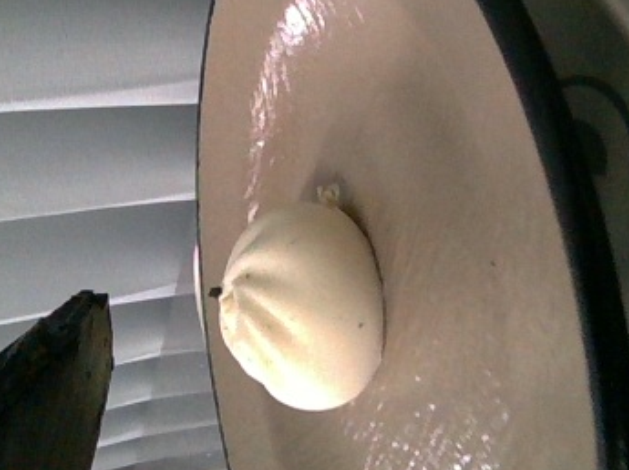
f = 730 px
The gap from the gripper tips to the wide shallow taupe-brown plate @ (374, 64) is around 3.5 in.
